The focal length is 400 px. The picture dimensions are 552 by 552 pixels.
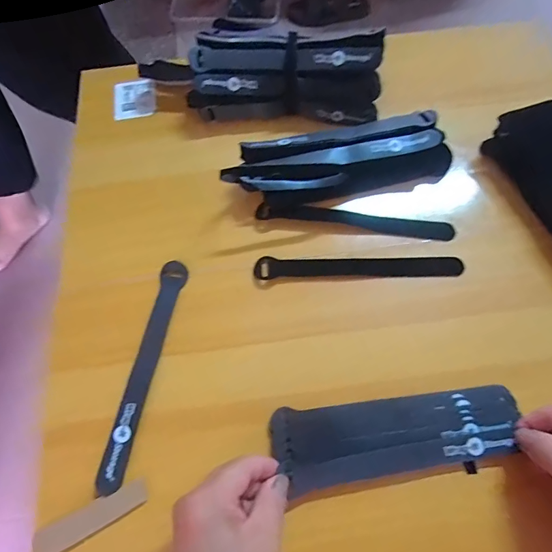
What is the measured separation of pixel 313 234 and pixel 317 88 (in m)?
0.16

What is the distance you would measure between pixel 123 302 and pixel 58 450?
0.14 meters

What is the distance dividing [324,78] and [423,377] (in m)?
0.32

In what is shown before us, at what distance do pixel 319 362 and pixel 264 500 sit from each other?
12.1cm

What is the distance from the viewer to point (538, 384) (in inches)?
13.69

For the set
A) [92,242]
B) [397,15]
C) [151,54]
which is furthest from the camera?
[397,15]

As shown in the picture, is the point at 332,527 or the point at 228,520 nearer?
the point at 228,520

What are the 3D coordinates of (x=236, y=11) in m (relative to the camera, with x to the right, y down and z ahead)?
(-0.117, -0.780, 1.166)

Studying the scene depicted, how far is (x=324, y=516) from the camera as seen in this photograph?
0.31m

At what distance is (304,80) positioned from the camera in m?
0.42

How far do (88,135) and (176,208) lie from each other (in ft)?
0.42

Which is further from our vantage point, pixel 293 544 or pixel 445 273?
pixel 445 273

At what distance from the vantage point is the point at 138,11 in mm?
1438

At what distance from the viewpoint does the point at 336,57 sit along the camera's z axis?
1.326ft

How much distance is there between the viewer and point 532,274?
1.218 feet

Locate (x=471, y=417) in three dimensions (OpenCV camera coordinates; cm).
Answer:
(15.8, 11.5, 32.1)

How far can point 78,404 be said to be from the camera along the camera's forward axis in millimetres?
345

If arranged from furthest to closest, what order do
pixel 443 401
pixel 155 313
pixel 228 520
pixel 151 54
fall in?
pixel 151 54
pixel 155 313
pixel 443 401
pixel 228 520

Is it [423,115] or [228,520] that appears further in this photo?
[423,115]

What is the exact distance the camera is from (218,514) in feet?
0.79

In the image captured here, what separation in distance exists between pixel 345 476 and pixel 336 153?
292mm

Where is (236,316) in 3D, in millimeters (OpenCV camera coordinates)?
(-37, 38, 371)

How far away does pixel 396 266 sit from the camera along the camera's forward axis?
39.0cm
